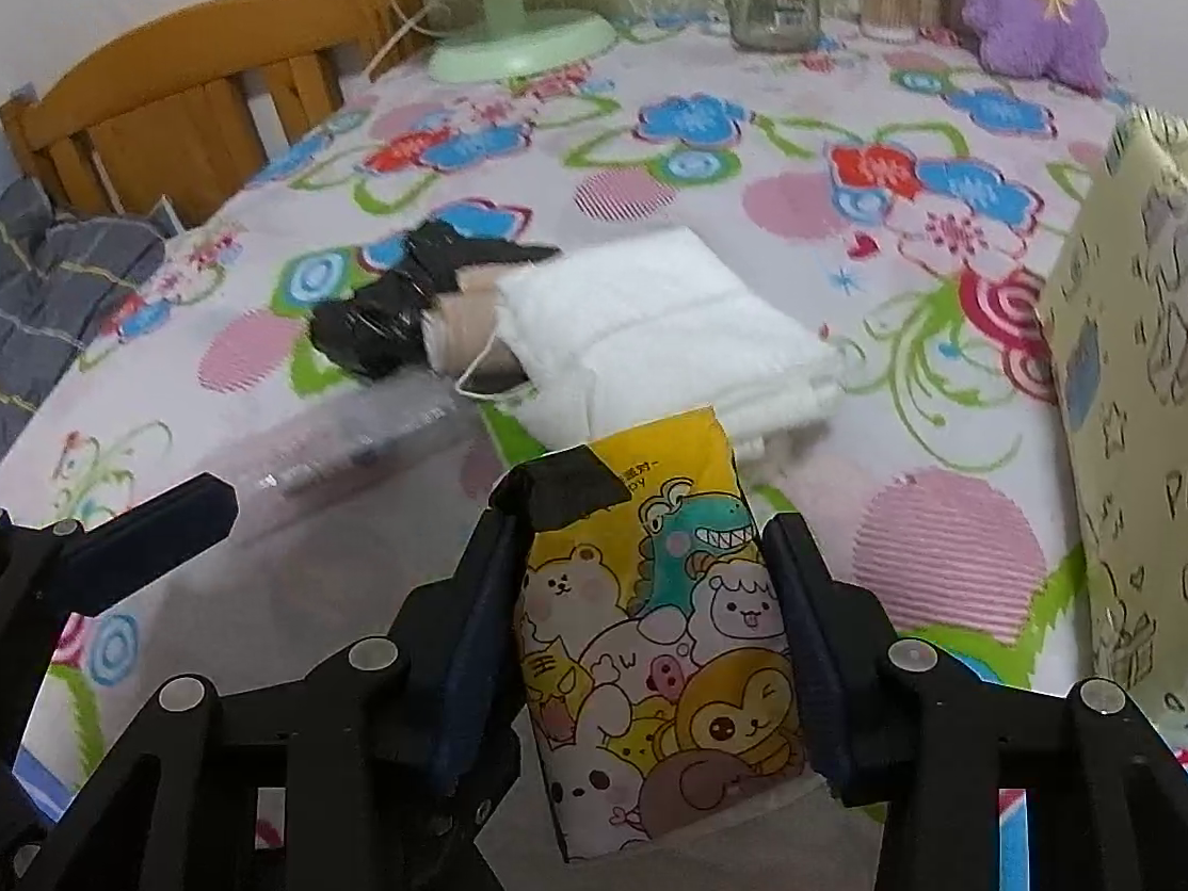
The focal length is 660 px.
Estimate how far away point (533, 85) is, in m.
0.473
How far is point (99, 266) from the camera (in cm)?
68.2
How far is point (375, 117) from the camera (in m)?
0.467
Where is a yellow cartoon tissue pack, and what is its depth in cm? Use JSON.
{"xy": [649, 622], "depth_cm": 9.8}
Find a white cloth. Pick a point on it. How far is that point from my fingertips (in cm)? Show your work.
Where the fingertips would meet: pixel (647, 545), depth ≈ 12.9 cm
White cloth: pixel (626, 334), depth ≈ 16.4 cm
Ahead = object depth - fingertip depth = 16.4 - 12.9 = 3.5 cm
Right of the fingertips ≈ -0.5 cm
Down from the fingertips ≈ -4.4 cm
Straight-line distance = sqrt(ahead^2 + right^2 + down^2) = sqrt(3.5^2 + (-0.5)^2 + (-4.4)^2) = 5.6 cm
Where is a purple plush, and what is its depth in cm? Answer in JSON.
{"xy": [1034, 16], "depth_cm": 40.5}
